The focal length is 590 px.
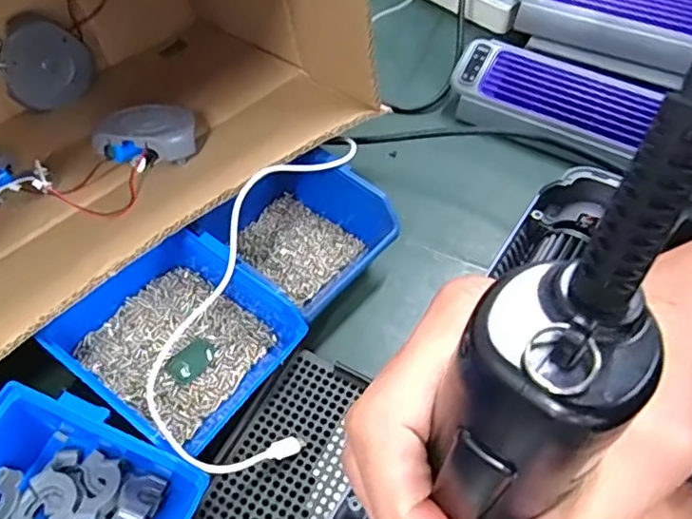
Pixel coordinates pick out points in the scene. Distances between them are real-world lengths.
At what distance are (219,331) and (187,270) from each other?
0.055 m

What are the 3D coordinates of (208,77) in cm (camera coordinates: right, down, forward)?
(-13.4, -17.7, 57.2)

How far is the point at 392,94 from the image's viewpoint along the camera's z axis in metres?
0.605

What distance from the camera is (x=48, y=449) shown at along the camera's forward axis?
1.236 ft

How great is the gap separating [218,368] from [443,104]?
0.330 meters

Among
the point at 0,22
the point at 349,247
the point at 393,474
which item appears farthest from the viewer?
the point at 0,22

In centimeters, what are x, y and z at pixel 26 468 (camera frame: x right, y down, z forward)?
(-19.9, 13.0, 36.2)

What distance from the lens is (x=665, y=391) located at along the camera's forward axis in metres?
0.161

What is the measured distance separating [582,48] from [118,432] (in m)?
0.494

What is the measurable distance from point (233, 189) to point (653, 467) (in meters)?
0.308

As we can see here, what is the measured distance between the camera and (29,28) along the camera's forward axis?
512 millimetres

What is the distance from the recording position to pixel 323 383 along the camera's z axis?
0.396 metres

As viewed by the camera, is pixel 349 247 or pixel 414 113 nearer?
pixel 349 247

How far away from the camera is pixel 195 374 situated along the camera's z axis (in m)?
0.397

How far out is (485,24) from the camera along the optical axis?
2.121 ft

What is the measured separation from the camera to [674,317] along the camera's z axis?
0.182 m

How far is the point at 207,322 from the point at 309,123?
17.0cm

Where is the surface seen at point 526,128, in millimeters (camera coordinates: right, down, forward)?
(159, -116, 533)

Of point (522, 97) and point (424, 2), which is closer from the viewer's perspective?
point (522, 97)

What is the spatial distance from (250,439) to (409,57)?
430 mm

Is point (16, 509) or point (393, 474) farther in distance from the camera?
point (16, 509)

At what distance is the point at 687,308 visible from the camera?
7.33 inches

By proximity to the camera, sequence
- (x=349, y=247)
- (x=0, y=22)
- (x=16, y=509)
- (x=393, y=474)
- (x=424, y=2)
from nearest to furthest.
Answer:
(x=393, y=474), (x=16, y=509), (x=349, y=247), (x=0, y=22), (x=424, y=2)
